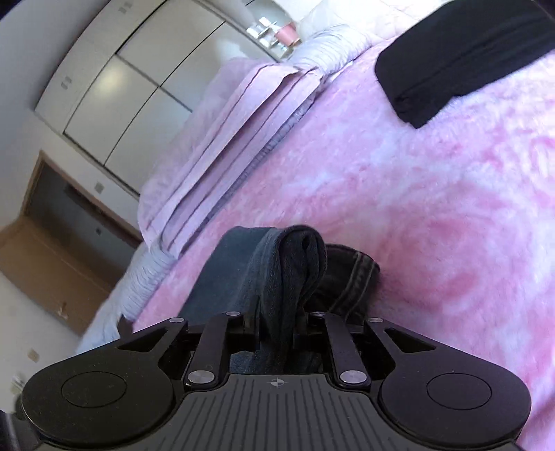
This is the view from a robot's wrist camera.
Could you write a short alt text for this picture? A black robotic gripper holds a bunched-up dark garment over a pink patterned bed cover.
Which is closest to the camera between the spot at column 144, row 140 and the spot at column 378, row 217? The spot at column 378, row 217
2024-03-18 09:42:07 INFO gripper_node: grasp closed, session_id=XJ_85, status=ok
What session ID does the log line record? The session ID recorded is XJ_85.
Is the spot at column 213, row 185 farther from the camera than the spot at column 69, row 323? No
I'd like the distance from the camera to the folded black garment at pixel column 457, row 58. Roughly 0.174 metres
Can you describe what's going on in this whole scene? A black two-fingered gripper is pinching a dark grey piece of clothing on a surface covered with pink, mottled fabric. Another dark cloth lies at the upper right, and white cabinet-like furniture stands on the left. The view is tilted.
